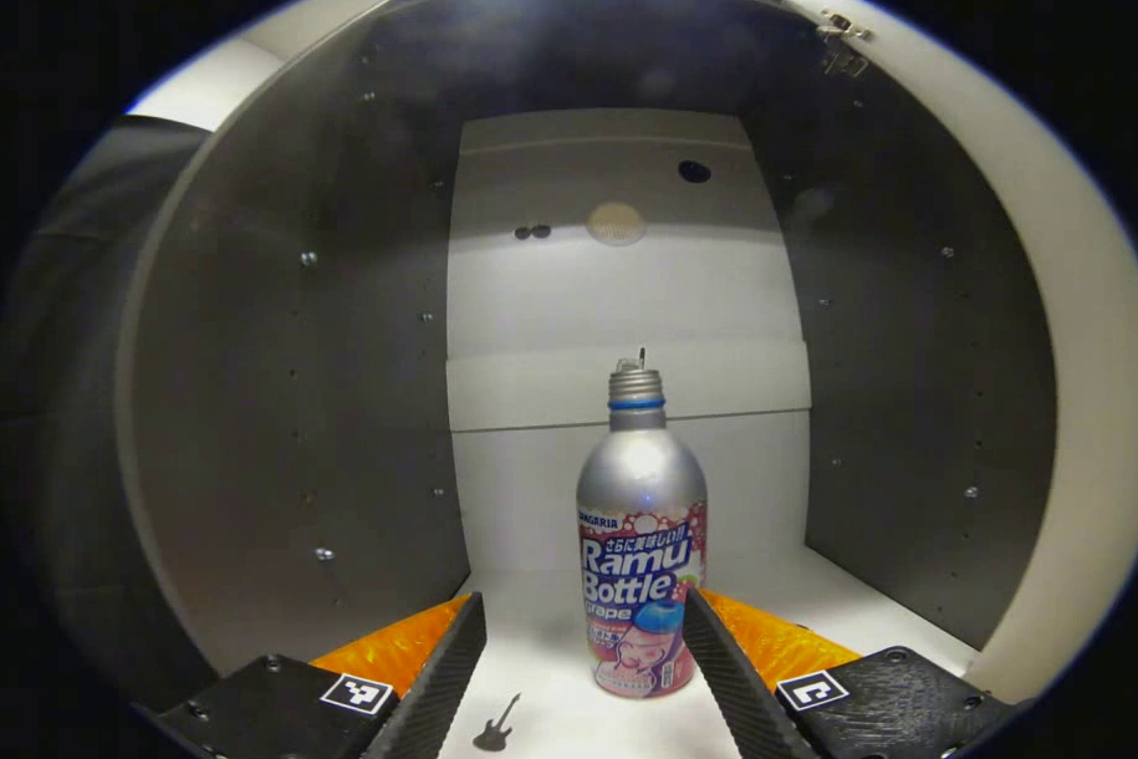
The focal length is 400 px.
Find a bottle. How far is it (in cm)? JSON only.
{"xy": [642, 479], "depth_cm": 16.5}
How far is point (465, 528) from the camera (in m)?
0.357
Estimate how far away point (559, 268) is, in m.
0.347
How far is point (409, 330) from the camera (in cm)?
27.3
